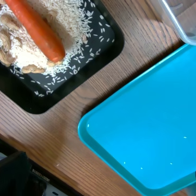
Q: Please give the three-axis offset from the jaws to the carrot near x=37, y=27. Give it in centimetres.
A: 9.6cm left, 5.5cm up, 16.9cm forward.
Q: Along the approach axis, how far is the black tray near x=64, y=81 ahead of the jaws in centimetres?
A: 20.3cm.
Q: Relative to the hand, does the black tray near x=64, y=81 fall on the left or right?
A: Left.
